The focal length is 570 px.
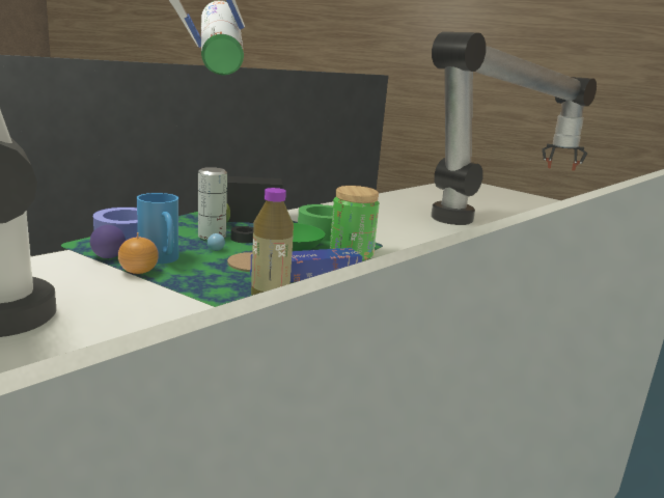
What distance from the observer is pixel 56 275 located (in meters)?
0.871

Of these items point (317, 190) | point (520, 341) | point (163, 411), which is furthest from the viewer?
point (317, 190)

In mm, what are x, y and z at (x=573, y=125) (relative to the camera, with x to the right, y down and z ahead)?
(690, -355, 1652)

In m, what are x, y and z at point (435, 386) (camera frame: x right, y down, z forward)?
(0.109, 0.145, 0.606)

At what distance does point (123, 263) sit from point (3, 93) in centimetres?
56.1

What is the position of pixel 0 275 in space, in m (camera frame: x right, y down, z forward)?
(-0.400, 0.032, 0.679)

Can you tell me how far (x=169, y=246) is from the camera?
35.94 inches

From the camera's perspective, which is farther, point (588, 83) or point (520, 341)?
point (588, 83)

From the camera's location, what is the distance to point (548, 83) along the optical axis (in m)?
1.472

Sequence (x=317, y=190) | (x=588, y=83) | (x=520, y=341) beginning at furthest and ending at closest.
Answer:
(x=317, y=190), (x=588, y=83), (x=520, y=341)

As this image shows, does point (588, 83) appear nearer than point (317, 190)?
Yes

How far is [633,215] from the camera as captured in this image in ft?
3.293

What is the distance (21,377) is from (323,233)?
817mm

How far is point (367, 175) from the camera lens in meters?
2.120

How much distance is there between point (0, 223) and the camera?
0.662 meters

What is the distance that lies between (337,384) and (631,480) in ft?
5.729

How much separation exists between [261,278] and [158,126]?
77.2 centimetres

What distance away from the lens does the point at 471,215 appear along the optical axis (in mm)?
1351

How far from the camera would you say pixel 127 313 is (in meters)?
0.768

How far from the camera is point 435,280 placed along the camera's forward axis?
1.781 feet

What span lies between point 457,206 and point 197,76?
0.743m

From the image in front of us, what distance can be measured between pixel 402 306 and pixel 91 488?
289 millimetres
